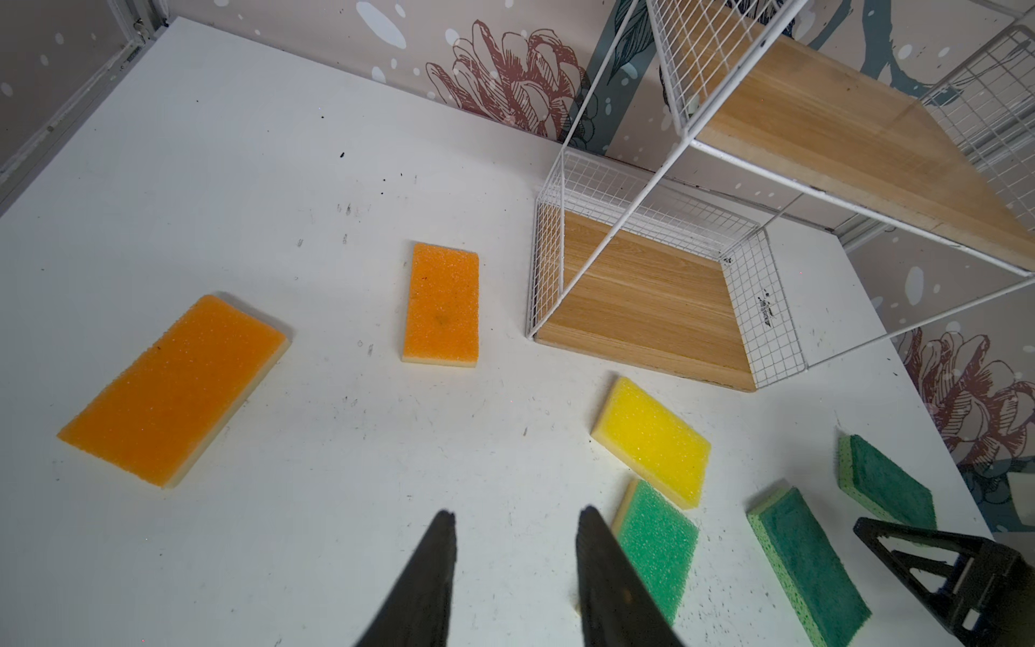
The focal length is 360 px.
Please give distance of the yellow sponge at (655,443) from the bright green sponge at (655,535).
about 7.7 cm
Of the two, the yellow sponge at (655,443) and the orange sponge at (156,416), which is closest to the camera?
the orange sponge
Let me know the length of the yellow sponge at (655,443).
about 12.0 cm
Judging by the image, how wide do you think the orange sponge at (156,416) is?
about 7.2 cm
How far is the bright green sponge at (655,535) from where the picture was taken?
about 31.9 cm
